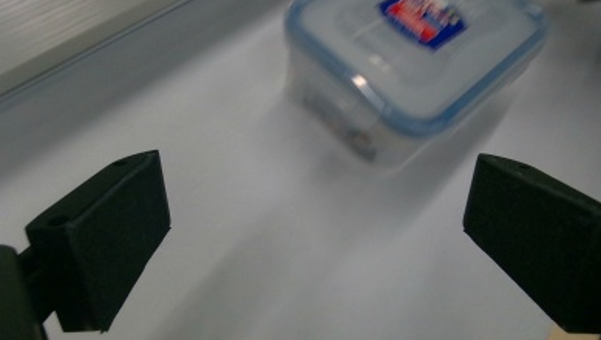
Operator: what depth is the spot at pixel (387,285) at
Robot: Around 15.2 centimetres.
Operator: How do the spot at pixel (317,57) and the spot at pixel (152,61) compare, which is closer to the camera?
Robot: The spot at pixel (317,57).
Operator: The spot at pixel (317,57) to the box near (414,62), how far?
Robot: Around 4.3 centimetres.
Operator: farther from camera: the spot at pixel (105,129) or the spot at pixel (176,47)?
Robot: The spot at pixel (176,47).
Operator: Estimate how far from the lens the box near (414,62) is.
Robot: Around 14.8 centimetres.
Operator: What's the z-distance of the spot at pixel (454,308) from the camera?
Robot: Around 15.1 centimetres.
